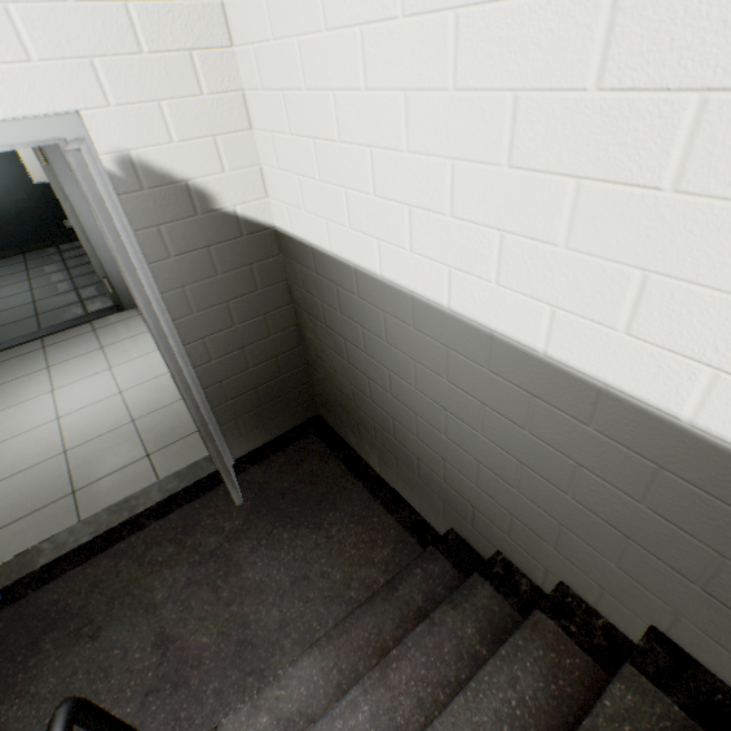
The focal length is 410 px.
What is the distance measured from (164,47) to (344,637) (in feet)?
8.91

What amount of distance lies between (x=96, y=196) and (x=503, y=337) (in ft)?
5.14

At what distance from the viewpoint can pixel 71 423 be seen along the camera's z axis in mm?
3582

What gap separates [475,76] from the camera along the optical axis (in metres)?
1.05

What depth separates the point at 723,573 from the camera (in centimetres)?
104

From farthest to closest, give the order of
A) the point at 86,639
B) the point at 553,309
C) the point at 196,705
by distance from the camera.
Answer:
the point at 86,639 → the point at 196,705 → the point at 553,309

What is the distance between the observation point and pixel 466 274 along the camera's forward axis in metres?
1.36

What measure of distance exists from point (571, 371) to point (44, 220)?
29.7 feet

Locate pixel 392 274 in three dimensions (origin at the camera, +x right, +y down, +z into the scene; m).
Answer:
(0.12, -0.37, 1.70)

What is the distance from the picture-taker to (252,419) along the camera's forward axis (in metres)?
2.99

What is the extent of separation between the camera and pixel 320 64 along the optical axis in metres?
1.52

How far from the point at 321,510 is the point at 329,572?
411 millimetres

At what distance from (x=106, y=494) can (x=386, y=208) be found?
274 centimetres

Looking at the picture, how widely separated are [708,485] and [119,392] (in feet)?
13.8

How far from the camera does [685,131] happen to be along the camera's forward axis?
0.75 metres

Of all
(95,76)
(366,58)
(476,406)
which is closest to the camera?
(366,58)

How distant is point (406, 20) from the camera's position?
3.76 feet

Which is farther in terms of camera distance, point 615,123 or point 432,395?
point 432,395

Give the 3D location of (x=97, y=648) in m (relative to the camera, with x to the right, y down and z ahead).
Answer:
(-1.35, 1.43, 2.12)

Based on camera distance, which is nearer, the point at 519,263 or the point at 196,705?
the point at 519,263

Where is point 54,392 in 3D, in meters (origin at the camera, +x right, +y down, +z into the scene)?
(-2.88, 0.26, 3.97)

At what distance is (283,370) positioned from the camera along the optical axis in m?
2.97

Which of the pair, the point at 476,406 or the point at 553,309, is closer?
the point at 553,309
